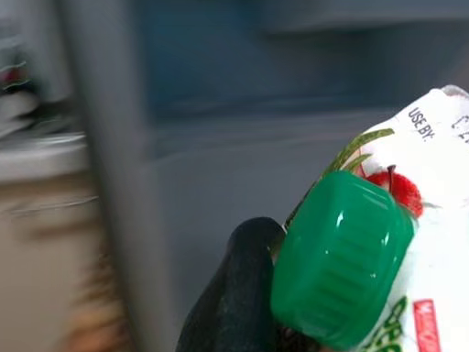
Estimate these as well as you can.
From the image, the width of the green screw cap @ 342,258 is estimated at 20 millimeters.
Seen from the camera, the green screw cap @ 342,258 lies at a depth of 59 millimeters.
